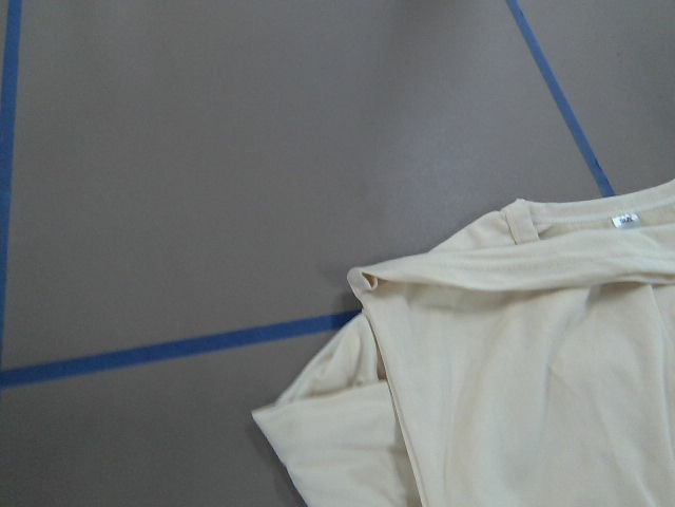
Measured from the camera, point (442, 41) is 15.5 inches away.
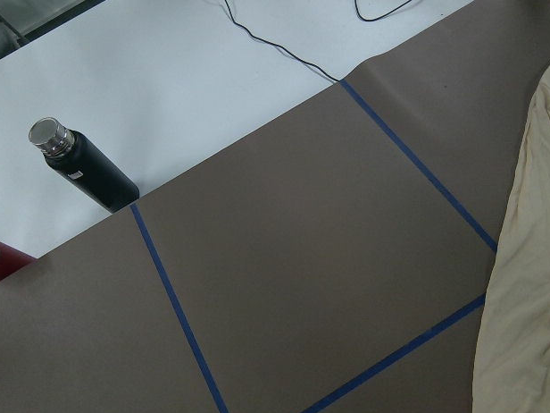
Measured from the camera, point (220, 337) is 21.8 inches away.
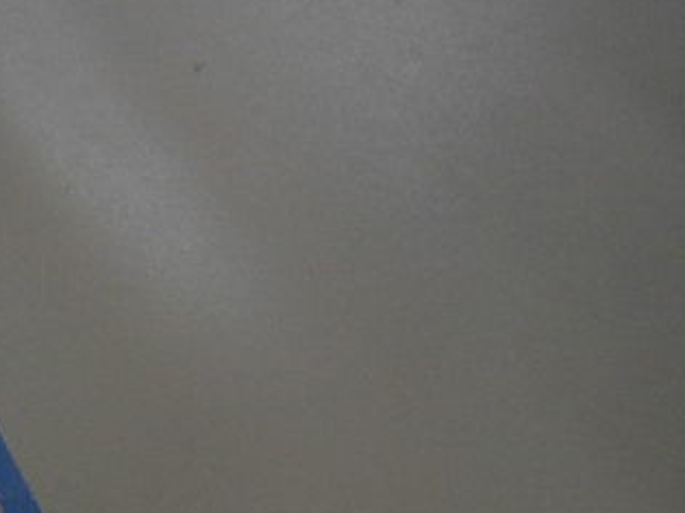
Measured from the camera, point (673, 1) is 13.7 inches away.
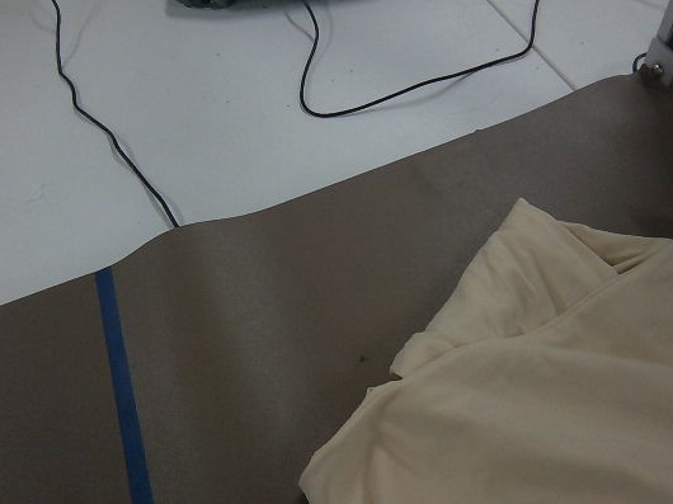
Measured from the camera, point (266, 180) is 20.4 inches away.
